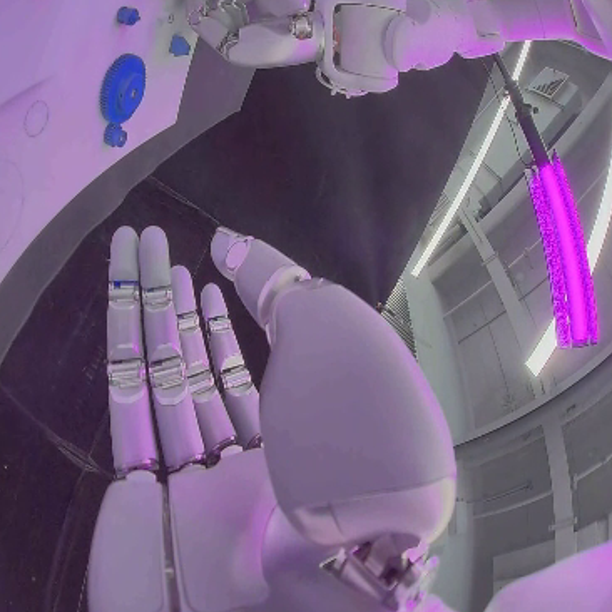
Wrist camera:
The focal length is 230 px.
Q: Report the depth value at point [270, 213]. Give it in millimeters.
A: 996 millimeters
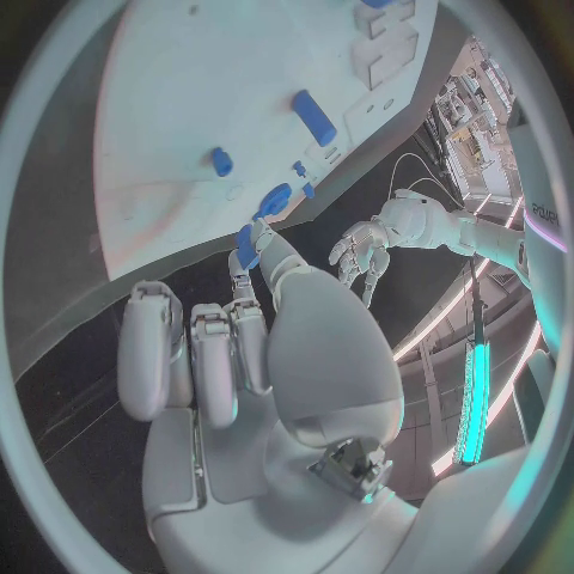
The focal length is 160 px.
Q: Report the depth value at point [415, 350]. Give it in millimeters.
A: 2060 millimeters
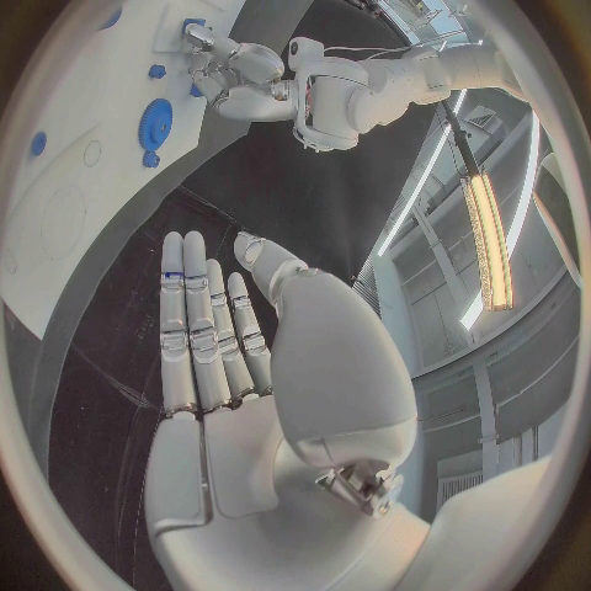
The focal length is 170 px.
Q: Report the depth value at point [211, 164]. Give it in millimeters.
A: 746 millimeters
